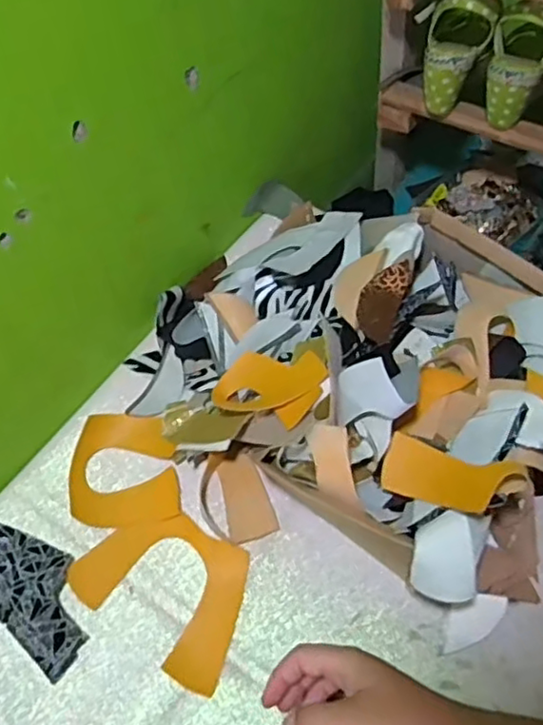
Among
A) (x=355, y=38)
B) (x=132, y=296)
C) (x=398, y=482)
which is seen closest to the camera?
(x=398, y=482)

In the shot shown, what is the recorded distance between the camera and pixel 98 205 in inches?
24.24

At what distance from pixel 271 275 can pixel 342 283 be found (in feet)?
0.302

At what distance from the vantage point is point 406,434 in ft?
1.991

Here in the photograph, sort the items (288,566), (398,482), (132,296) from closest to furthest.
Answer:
1. (398,482)
2. (288,566)
3. (132,296)

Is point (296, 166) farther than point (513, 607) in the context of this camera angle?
Yes

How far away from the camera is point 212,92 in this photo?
68.5cm

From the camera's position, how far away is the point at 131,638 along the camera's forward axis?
0.634m

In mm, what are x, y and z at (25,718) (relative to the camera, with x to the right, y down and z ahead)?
(-214, 303, 606)

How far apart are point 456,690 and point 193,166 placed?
57.9cm

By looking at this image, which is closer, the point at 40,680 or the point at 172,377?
the point at 40,680

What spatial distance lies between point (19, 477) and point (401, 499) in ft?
1.334

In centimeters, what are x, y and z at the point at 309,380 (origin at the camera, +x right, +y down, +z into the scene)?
(3.9, 1.4, 66.3)

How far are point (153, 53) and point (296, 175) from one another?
37.4cm

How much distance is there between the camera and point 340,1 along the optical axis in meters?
0.816

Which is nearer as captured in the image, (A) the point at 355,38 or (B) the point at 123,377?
(B) the point at 123,377

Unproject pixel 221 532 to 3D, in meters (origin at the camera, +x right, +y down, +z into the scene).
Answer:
(-0.050, 0.164, 0.671)

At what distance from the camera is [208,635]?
2.053 feet

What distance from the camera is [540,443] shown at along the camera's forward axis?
1.833 ft

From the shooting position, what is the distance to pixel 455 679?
597 millimetres

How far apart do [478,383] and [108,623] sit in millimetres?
414

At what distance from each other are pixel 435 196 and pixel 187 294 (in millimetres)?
456

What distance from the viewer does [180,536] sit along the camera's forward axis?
0.679 meters
